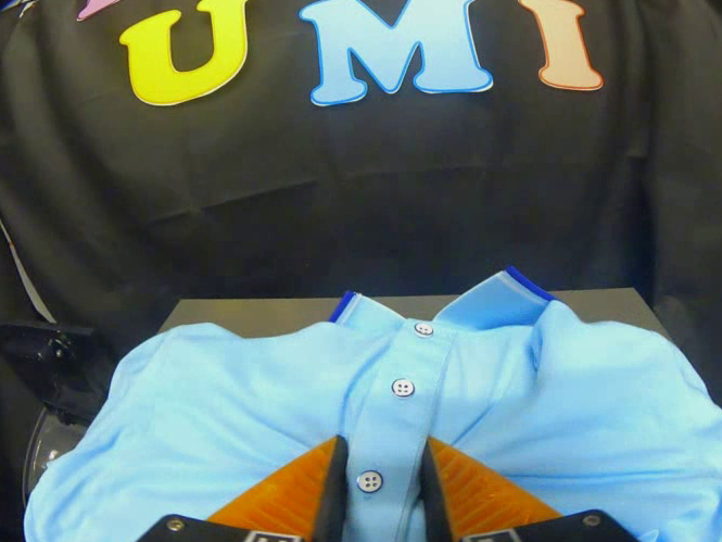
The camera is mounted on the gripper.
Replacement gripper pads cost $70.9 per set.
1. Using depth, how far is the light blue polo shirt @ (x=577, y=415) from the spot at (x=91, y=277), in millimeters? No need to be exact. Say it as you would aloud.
One thousand sixteen millimetres
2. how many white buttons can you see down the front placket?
There are three white buttons visible.
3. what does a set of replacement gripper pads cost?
A set costs $70.9.
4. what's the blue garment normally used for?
Wearing on the upper body
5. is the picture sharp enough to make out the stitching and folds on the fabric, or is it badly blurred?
It's sharp enough to make out the folds and some stitching, though a bit soft.
